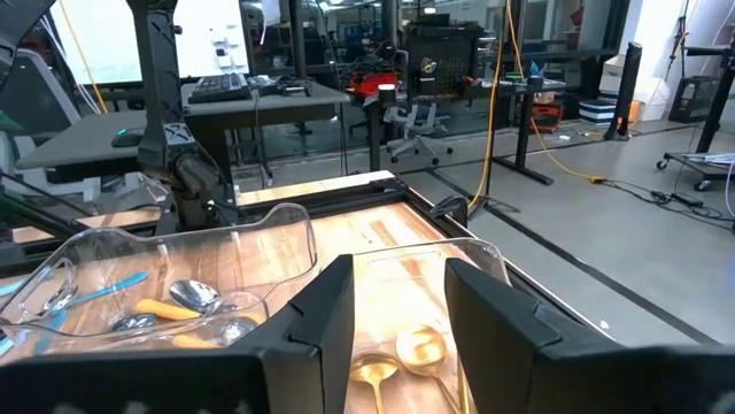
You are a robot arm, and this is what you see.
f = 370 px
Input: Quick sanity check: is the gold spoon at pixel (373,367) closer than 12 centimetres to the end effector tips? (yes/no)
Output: no
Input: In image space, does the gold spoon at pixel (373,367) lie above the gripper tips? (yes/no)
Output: no
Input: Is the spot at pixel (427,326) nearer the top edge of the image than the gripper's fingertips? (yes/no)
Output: no
